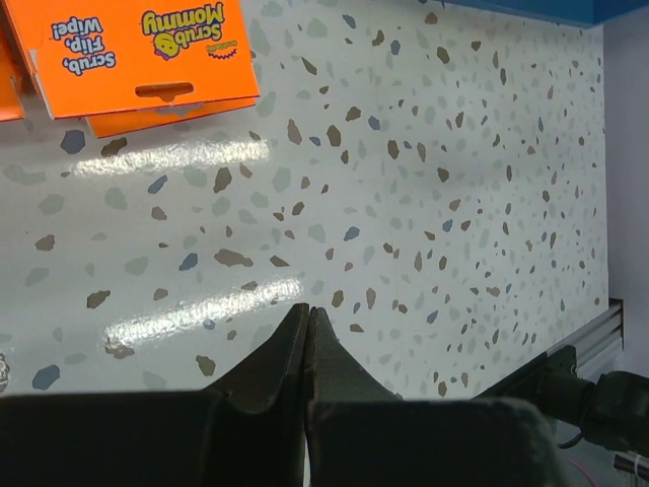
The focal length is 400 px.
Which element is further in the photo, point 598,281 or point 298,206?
point 598,281

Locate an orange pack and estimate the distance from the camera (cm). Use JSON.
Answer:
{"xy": [137, 50], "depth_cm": 18.2}

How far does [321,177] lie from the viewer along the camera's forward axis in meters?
0.344

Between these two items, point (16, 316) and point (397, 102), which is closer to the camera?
point (16, 316)

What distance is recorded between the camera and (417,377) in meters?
0.427

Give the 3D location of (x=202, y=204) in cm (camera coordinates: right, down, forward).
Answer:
(-9.4, -3.1, 28.7)

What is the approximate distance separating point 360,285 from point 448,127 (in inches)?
8.07

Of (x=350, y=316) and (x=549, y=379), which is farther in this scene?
(x=549, y=379)

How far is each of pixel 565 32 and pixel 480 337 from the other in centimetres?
45.6

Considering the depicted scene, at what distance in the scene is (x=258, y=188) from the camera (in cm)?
31.1

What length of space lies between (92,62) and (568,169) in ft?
2.060

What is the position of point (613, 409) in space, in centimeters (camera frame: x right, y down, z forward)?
(32.8, 18.9, 45.5)

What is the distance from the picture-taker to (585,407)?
1.606 feet

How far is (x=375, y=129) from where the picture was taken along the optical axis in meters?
0.375

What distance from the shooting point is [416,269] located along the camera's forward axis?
16.42 inches

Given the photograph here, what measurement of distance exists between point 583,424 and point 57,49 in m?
0.606

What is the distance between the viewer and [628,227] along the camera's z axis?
684 mm

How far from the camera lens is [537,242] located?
55.4cm
